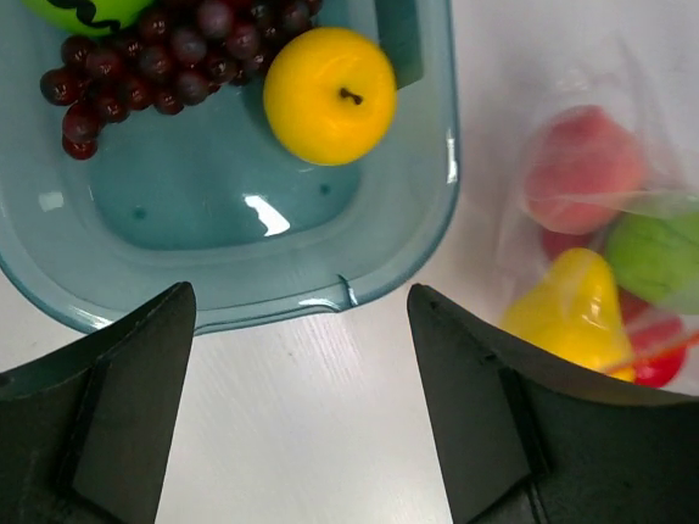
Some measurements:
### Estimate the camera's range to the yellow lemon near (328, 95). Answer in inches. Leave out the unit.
10.4

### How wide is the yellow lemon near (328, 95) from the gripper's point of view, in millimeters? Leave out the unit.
77

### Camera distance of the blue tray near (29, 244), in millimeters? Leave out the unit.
231

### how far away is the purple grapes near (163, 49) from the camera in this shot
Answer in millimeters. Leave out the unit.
258

